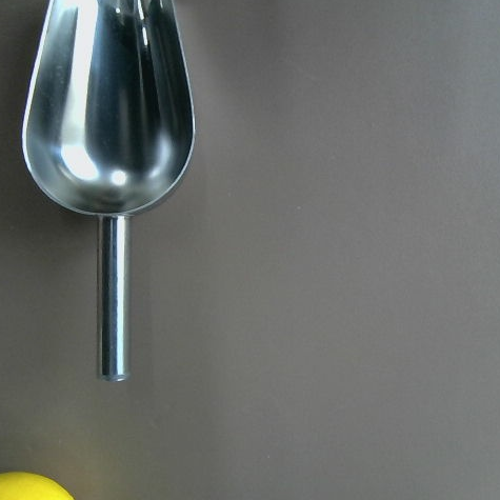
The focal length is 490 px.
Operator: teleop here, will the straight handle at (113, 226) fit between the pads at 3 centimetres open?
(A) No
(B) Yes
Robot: B
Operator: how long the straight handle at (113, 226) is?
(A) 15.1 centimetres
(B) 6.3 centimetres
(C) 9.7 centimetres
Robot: C
